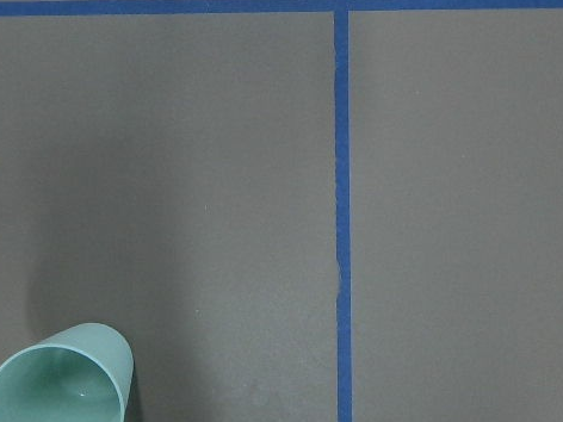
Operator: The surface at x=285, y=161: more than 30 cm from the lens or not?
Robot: Yes.
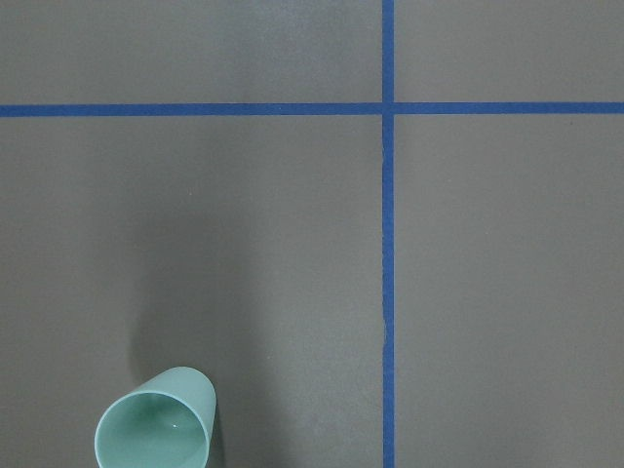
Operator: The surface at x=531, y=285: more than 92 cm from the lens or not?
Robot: No.
